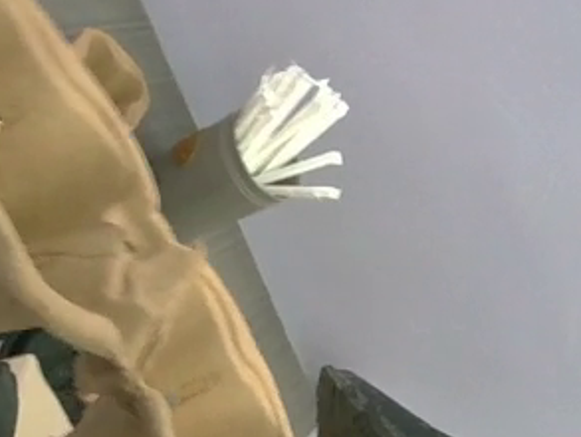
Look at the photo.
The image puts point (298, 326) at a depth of 1030 mm.
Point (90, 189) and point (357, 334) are 861 mm apart.
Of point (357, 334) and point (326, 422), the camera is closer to point (326, 422).
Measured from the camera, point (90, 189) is 196 mm away.
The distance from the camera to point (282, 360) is 990 mm.
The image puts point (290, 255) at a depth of 1044 mm.
